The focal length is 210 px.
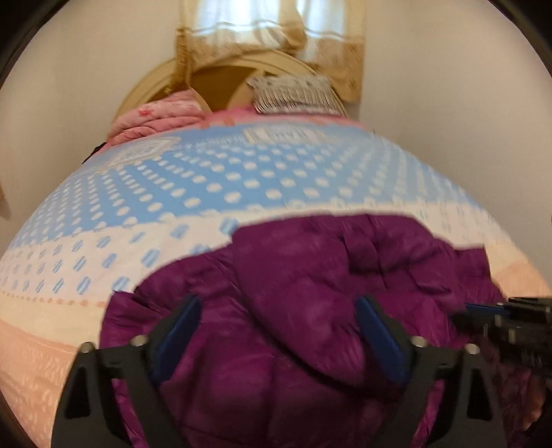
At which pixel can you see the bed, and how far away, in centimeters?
(207, 185), 40.5 centimeters

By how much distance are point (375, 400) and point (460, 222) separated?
0.440m

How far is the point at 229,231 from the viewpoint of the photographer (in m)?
0.300

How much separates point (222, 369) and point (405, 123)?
213.5 centimetres

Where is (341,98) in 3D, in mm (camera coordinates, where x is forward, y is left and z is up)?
(1357, -494, 1091)

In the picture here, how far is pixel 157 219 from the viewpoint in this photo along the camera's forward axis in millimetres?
317

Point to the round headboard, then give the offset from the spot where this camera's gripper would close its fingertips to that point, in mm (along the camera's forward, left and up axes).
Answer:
(221, 82), offset (1044, 404, 1134)

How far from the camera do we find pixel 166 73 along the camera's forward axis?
3.372ft

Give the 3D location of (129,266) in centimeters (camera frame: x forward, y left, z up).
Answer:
(23.8, 20.4, -4.0)

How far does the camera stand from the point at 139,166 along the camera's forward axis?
0.523 metres

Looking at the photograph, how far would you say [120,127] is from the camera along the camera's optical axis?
0.816m

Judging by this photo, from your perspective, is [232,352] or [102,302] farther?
[102,302]

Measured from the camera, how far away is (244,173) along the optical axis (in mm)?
446

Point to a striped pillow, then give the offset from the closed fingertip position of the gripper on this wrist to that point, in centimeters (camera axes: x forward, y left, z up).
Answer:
(297,92), offset (101.4, -12.2, 97.2)

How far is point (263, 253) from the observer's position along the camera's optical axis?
185mm

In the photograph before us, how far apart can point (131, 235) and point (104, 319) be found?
0.182 m

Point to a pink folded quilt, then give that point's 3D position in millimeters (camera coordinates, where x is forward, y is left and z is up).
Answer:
[162, 116], at (889, 625, 651)

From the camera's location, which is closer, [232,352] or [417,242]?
[232,352]

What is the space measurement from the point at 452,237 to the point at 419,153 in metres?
1.600

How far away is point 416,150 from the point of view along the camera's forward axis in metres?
1.449

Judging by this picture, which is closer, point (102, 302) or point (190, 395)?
point (190, 395)
